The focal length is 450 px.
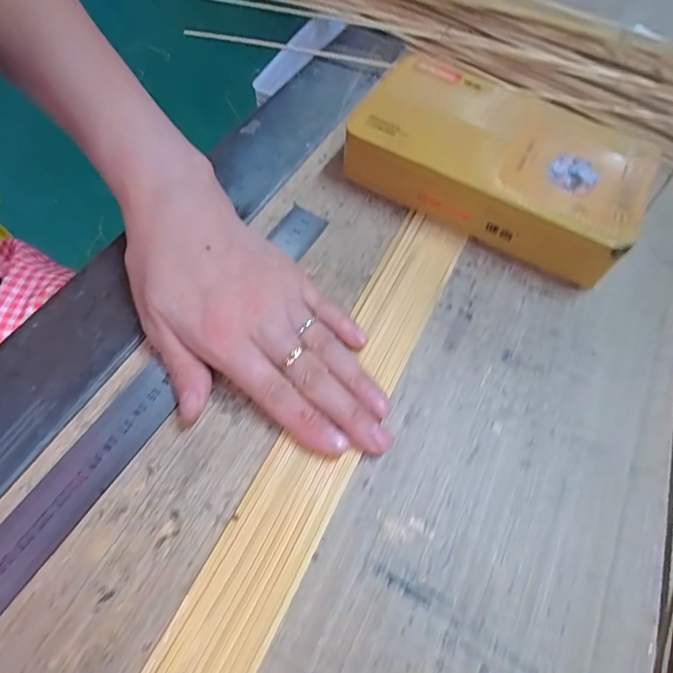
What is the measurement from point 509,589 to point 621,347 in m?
0.152

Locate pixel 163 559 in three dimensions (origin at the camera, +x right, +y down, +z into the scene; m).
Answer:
(-0.075, 0.097, 0.195)

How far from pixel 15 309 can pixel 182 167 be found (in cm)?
18.3

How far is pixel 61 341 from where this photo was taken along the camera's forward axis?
0.777 feet

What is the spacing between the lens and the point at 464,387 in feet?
0.786

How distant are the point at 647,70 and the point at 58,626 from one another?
1.684 ft

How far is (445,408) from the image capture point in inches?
9.25

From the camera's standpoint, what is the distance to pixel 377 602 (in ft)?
0.629

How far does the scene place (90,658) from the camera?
176 millimetres

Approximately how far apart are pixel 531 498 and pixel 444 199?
17.8cm

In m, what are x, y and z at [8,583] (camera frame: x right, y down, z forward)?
(-0.137, 0.103, 0.186)

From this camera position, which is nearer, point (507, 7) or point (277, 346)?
point (277, 346)

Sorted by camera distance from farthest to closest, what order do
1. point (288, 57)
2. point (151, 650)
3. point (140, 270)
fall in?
1. point (288, 57)
2. point (140, 270)
3. point (151, 650)

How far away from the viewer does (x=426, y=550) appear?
20.3 centimetres

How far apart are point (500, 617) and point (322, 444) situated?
105 mm

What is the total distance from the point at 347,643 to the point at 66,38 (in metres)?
0.348

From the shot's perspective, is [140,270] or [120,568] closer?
[120,568]

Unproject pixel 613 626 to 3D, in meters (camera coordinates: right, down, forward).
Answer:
(0.118, 0.124, 0.191)

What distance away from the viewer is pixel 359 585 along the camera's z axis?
0.195 meters

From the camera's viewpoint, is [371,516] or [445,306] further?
[445,306]

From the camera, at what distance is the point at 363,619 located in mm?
188

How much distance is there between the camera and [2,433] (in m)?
0.212

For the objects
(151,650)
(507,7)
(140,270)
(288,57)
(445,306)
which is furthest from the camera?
(288,57)
